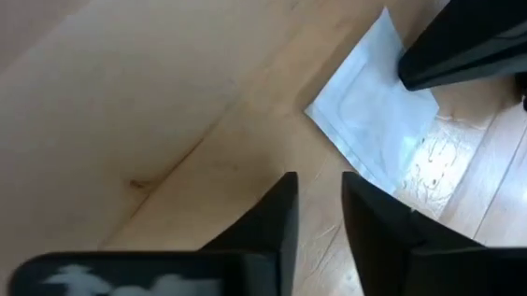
> Follow the gripper's pointing line: does it get within 1.3 centimetres of the packet at column 374, row 120?
No
> Ignoring left-right and up-down, how far ahead of the fingers along the approach axis is the packet at column 374, row 120, in centimeters? A rough figure will do. Just the number.
3
